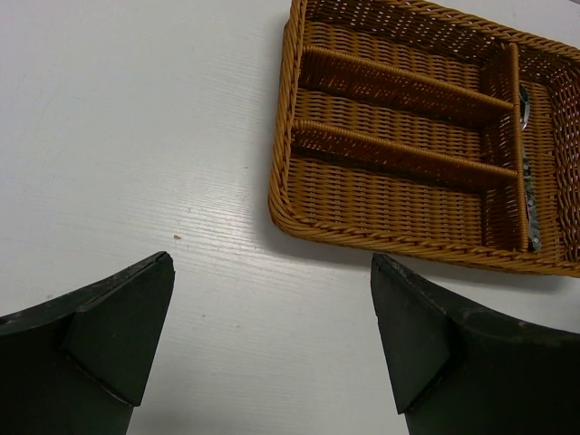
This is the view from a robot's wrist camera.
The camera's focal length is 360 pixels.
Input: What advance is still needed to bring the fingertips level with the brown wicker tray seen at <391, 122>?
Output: Roughly 10.9 in ahead of the tips.
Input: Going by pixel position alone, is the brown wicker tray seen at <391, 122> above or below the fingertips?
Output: In the 2D image, the brown wicker tray seen at <391, 122> is above the fingertips.
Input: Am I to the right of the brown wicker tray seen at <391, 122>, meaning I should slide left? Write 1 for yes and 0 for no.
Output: 0
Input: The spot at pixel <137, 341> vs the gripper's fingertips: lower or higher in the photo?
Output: The spot at pixel <137, 341> is lower in the photo.
